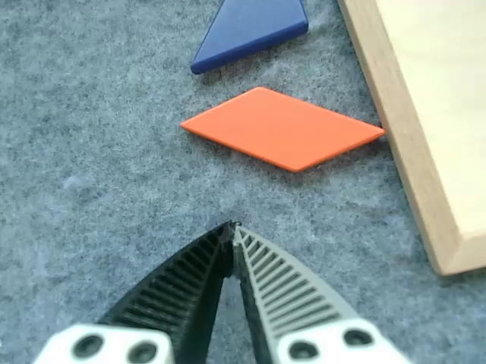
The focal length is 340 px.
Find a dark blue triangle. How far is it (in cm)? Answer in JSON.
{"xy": [247, 26], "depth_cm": 12.8}
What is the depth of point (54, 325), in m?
0.145
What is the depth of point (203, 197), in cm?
13.7
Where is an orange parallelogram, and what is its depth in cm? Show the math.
Position in the image: (277, 128)
Endpoints: (270, 162), (293, 98)
Size in pixels = √((293 − 270)² + (162 − 98)²) = 68 px
True size ≈ 2.4 cm
Distance = focal length × true size / size in pixels = 340 × 2.4 / 68 = 12.0 cm
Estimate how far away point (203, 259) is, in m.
0.108
